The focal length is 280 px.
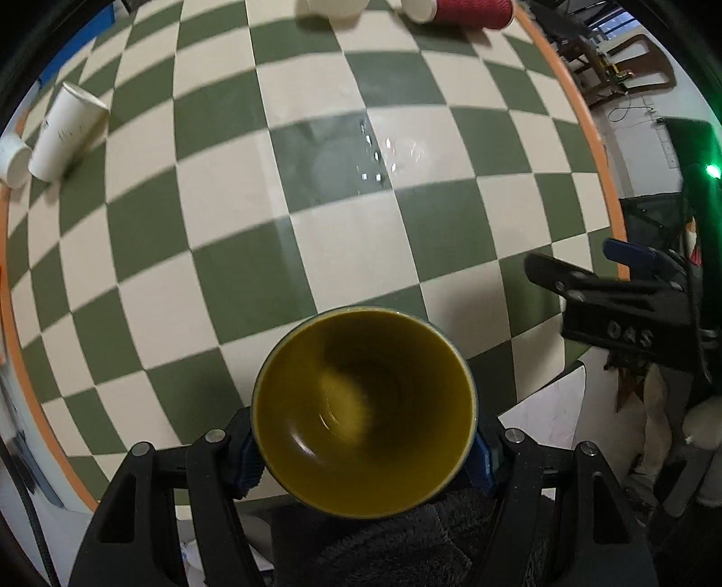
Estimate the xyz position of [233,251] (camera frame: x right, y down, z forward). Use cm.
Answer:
(-9.1, -3.8, 17.9)

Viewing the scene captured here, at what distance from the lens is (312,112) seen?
17.6 cm

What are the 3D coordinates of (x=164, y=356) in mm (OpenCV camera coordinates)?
(-157, 40, 175)

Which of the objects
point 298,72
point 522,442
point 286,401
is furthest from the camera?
point 298,72

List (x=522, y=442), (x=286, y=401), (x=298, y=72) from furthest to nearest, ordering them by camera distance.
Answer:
(x=298, y=72) → (x=286, y=401) → (x=522, y=442)

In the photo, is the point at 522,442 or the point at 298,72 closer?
the point at 522,442

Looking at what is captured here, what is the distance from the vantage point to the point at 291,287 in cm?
19.0

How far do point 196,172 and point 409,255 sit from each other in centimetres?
17.9

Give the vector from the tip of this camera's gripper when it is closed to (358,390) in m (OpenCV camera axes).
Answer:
(-0.001, 0.004, -0.008)

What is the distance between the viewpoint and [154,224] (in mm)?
163

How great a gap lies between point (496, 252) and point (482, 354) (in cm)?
9.0

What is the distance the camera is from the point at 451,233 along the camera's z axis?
208mm

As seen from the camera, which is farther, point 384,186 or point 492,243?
point 492,243

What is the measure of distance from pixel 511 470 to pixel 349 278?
16.2 centimetres

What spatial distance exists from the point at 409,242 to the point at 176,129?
0.218 m

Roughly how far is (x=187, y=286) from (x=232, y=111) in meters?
0.145

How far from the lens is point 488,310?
0.222 meters

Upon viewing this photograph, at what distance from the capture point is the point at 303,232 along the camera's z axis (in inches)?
7.37

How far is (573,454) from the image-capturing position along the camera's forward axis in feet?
0.197

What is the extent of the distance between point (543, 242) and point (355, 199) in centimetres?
19.0

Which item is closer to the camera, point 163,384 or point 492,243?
point 163,384

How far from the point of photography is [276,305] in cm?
18.9

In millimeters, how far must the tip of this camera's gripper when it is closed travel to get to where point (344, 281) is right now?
85

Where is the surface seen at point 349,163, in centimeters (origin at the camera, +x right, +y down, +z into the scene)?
(-0.9, -10.6, 18.7)

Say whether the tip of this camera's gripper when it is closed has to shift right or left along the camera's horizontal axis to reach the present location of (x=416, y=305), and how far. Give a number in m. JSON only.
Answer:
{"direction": "right", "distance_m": 0.042}

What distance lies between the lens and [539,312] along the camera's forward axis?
23.5cm

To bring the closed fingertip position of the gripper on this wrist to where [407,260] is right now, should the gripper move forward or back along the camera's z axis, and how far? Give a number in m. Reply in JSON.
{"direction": "forward", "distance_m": 0.073}
